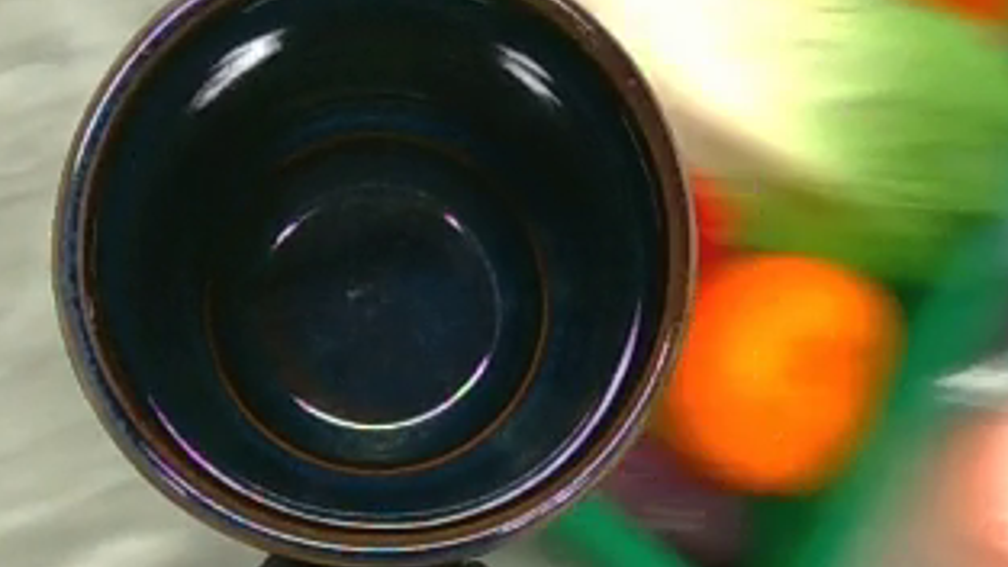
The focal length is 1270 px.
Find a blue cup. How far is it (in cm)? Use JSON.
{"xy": [375, 233], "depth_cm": 15.0}
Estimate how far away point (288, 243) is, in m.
0.149
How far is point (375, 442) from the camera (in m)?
0.149
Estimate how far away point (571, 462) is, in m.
0.126
